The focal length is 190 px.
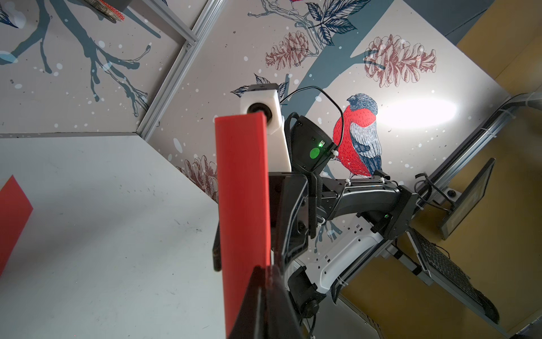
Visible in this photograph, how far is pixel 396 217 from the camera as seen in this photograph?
384mm

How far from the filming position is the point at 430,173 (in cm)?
71.5

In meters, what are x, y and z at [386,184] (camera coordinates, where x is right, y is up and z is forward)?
(0.240, -0.035, 0.383)

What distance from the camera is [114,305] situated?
312 millimetres

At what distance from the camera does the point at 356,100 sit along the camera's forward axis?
710mm

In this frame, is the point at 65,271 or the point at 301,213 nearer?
the point at 301,213

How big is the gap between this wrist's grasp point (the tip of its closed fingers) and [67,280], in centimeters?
39.4

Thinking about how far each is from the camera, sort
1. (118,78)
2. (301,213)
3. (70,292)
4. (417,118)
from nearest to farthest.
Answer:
(301,213) < (70,292) < (118,78) < (417,118)

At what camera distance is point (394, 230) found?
0.41 meters

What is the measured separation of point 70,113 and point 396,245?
1179 millimetres

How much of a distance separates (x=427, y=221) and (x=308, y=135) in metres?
0.81

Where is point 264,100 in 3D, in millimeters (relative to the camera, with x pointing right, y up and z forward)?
(-2, 46, 144)

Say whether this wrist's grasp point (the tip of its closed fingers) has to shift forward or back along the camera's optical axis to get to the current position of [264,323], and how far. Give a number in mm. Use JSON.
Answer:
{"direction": "back", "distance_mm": 28}

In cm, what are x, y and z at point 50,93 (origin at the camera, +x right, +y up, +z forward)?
(-55.5, 17.3, 48.4)

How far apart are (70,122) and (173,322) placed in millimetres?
607

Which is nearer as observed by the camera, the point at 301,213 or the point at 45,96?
the point at 301,213

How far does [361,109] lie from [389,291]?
75.0 cm

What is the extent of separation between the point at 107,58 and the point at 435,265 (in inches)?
45.85

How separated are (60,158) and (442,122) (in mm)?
1161

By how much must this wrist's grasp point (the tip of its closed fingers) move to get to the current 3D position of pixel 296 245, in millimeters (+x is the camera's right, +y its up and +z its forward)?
(27, -19, 81)

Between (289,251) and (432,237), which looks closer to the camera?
(289,251)

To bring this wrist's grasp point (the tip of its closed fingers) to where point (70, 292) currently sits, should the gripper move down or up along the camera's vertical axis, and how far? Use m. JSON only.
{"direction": "down", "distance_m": 0.132}

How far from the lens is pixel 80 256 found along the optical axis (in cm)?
33.5

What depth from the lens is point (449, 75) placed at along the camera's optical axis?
65.7 centimetres

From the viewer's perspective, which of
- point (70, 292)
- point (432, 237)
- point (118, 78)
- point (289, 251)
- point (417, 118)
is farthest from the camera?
point (432, 237)

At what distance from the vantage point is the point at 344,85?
70.7 centimetres

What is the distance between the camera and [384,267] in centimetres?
82.2
